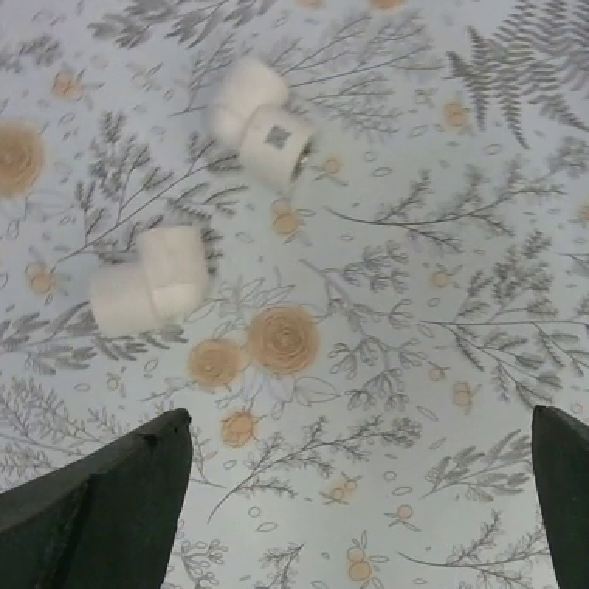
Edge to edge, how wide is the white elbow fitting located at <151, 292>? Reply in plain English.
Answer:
Maybe 5.8 cm.
